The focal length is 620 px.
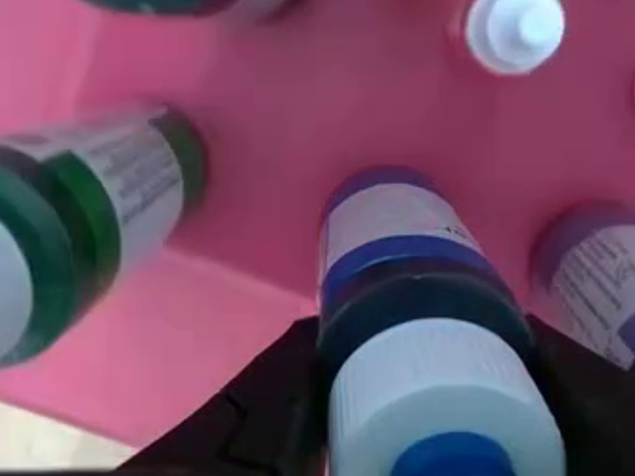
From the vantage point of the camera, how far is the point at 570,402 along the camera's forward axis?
0.242 ft

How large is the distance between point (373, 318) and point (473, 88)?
0.092 meters

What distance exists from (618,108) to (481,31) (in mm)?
59

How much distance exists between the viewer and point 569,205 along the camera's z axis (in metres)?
0.161

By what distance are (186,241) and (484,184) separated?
8.4 centimetres

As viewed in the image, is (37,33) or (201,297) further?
(201,297)

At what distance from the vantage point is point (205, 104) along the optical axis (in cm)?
16.2

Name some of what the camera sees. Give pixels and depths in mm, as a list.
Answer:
- green bottle (21, 228): 95 mm

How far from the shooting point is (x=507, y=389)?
66 mm

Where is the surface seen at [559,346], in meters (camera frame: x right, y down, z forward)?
(0.035, 0.016, 0.087)

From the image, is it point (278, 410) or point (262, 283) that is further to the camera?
point (262, 283)

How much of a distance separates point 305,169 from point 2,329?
91mm

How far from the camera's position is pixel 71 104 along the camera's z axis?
0.546 feet

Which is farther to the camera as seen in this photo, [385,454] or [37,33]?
[37,33]

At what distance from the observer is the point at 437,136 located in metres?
0.158

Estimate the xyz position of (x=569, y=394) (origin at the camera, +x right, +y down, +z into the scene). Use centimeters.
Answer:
(3.1, 1.9, 7.4)

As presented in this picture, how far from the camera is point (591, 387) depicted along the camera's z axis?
74 mm

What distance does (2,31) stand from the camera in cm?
16.2
